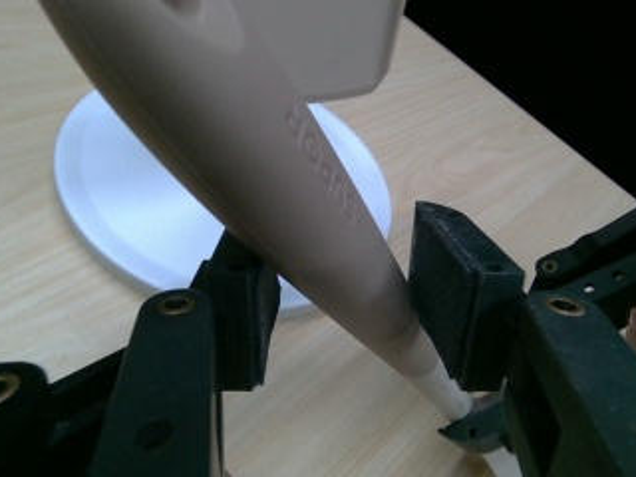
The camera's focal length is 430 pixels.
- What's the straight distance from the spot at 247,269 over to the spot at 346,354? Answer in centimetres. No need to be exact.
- 17 cm.
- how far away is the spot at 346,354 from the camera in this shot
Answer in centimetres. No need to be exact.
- 23 cm.
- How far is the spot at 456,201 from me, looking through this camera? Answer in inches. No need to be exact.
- 14 in.
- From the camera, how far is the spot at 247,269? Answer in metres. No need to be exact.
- 0.08 m.
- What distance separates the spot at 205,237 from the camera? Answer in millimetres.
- 233 mm.
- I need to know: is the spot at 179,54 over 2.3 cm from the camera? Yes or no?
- Yes.
